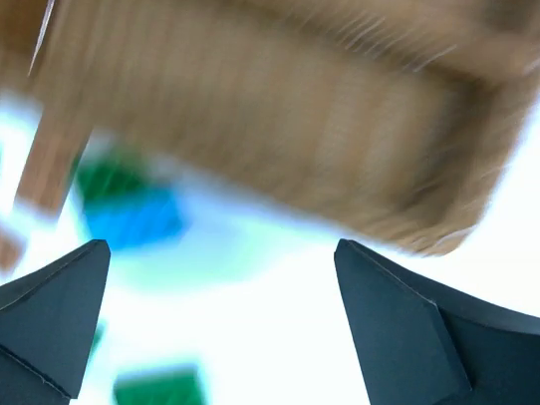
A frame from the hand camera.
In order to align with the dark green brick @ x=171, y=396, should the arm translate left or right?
Left.
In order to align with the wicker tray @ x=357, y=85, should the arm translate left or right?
Right.
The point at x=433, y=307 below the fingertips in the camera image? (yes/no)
Yes.
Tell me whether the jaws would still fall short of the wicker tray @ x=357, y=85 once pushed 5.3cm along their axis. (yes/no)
Yes.
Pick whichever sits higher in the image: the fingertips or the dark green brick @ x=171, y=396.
The fingertips.
